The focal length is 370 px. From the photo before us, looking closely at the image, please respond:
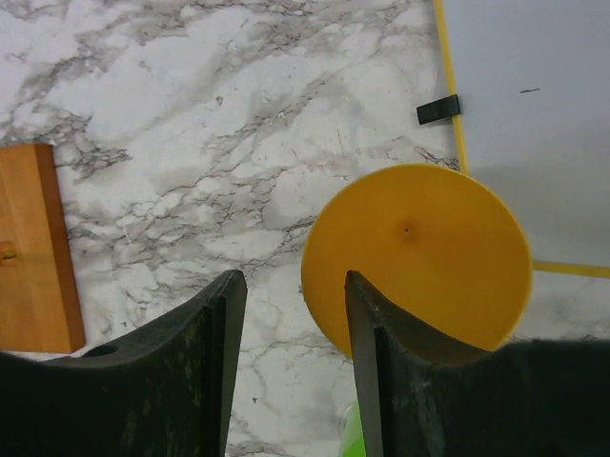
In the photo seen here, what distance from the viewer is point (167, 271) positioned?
35.7 cm

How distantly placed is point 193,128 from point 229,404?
26.7 cm

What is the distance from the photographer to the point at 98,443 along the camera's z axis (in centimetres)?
5.4

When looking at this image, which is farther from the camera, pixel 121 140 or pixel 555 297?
pixel 121 140

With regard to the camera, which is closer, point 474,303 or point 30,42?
point 474,303

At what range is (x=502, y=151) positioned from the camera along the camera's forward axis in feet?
0.744

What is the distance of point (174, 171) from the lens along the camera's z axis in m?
0.339

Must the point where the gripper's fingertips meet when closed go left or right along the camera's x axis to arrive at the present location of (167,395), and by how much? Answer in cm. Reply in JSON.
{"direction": "left", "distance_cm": 2.1}

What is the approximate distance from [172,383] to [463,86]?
24.6 centimetres

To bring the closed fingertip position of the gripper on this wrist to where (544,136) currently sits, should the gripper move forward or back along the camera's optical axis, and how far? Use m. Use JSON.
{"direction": "forward", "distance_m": 0.052}

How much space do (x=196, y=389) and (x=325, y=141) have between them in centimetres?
24.5

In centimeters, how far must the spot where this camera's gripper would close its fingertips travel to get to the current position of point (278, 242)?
17.7

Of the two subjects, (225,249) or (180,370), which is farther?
(225,249)

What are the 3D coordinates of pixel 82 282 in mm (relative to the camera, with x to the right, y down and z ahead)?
(-234, 53, 384)

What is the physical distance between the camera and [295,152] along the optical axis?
0.309 metres

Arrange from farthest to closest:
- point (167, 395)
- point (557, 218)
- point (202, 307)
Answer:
point (557, 218), point (202, 307), point (167, 395)

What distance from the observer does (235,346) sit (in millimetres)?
130

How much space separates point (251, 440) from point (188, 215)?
0.228 m

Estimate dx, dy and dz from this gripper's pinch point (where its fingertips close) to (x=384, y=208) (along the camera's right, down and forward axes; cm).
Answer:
(3.7, -2.9, 0.5)

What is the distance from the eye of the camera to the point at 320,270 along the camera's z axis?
0.155 m

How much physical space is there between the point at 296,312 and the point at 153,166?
0.615ft

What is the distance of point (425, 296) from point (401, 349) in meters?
0.098

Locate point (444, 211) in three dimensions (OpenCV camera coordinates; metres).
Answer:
(0.054, -0.008, 0.149)

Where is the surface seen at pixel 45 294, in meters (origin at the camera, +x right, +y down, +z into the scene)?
(-0.265, 0.064, 0.372)

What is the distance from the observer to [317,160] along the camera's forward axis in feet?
1.004

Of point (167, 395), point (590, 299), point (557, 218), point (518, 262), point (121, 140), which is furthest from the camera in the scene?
point (121, 140)

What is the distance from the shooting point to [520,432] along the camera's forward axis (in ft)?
0.104
